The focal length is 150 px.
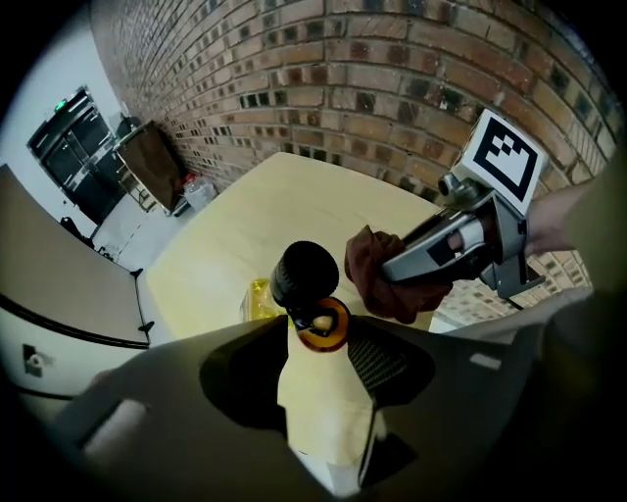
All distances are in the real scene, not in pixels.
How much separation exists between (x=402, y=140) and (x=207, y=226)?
530 millimetres

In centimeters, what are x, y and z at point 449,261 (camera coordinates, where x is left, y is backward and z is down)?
(-11.7, -10.3, 1.2)

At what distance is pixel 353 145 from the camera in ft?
1.184

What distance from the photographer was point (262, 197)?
14.51 inches

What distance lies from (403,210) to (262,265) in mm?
354

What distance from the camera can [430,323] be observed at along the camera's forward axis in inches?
8.04

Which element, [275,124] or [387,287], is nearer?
[387,287]

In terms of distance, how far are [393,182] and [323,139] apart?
9.64 inches

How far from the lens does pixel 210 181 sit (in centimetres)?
109.2

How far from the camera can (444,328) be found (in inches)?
23.75

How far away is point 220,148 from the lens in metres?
0.674

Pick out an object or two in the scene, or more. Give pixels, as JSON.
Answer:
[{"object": "bottle", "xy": [306, 277]}]

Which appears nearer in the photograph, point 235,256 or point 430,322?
point 430,322

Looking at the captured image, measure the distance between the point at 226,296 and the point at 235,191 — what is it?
304 millimetres

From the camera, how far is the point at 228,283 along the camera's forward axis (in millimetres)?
254

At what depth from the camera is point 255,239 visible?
0.990 feet

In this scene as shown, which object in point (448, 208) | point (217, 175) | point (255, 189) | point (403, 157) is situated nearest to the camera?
point (448, 208)

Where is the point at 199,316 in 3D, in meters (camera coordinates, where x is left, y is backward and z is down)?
(0.219, -0.222, 0.130)
